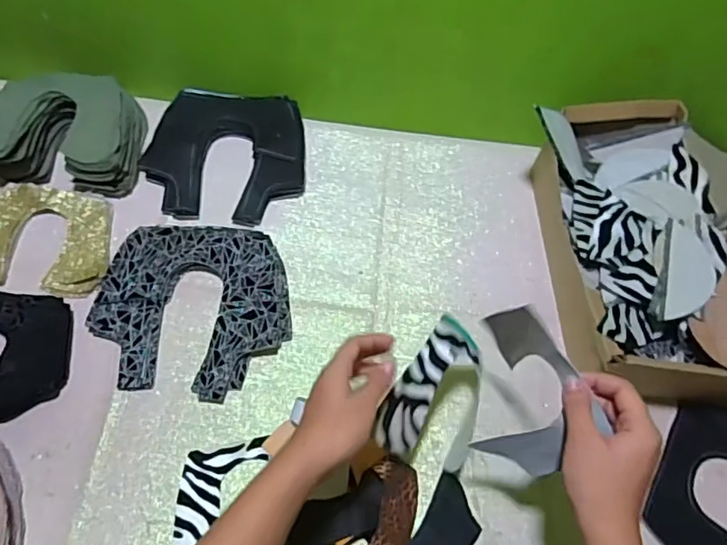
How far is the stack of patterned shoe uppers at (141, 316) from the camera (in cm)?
60.4
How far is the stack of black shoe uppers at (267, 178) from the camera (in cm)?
70.9
